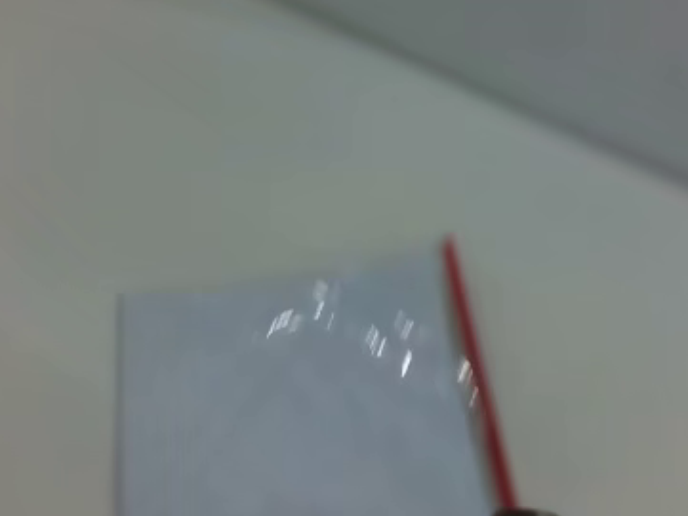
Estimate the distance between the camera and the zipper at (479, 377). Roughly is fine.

About 739 mm.

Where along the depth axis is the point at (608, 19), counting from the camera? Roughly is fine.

About 825 mm.

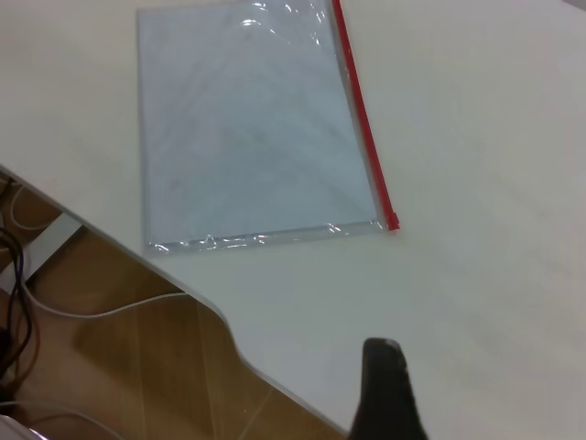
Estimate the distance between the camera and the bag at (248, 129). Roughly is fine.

About 575 mm.

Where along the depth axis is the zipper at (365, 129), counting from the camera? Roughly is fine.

About 583 mm.

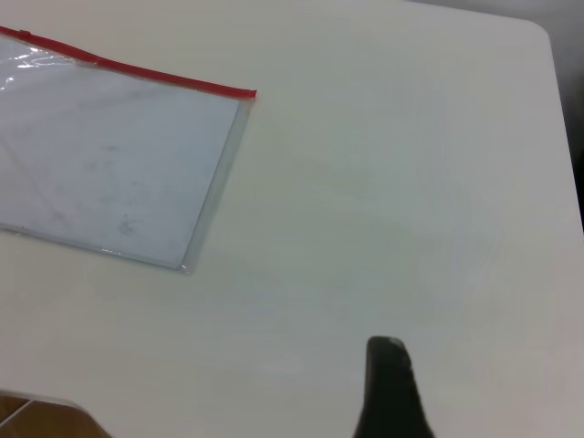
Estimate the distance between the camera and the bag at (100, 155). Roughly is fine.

About 572 mm.

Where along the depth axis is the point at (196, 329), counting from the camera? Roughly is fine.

About 483 mm.

